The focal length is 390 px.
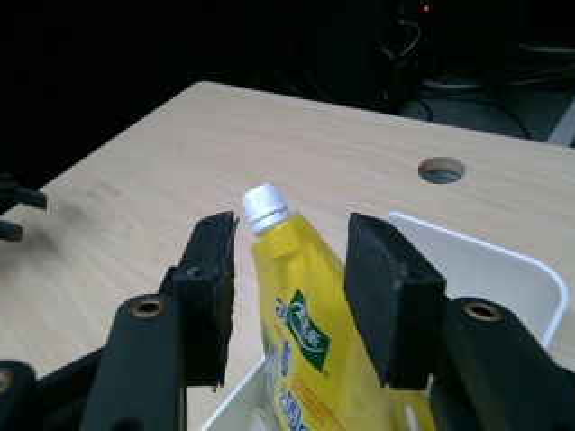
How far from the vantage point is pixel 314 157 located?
1.749 feet

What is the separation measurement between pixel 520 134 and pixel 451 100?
0.35 metres

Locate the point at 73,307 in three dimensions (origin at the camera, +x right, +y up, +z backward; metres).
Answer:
(-0.245, -0.105, -0.426)

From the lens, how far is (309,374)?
139mm

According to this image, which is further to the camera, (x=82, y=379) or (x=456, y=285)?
(x=456, y=285)

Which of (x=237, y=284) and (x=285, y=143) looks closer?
(x=237, y=284)

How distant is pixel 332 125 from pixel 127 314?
0.54 meters

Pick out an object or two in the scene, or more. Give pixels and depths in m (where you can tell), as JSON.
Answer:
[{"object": "pouch", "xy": [301, 330], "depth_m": 0.141}, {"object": "white cap", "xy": [264, 206]}]

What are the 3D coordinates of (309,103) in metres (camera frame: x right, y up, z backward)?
(0.033, 0.180, -0.636)

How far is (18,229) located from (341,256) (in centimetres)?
37.6

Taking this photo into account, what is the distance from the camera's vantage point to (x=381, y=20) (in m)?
1.52

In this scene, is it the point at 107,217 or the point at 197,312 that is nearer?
the point at 197,312

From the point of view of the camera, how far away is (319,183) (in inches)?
19.41

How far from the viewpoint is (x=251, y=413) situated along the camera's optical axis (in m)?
0.28

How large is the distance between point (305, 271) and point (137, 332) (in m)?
0.09

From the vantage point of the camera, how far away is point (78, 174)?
0.64 m

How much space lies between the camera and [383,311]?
80 millimetres

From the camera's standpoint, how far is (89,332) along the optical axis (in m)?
0.40
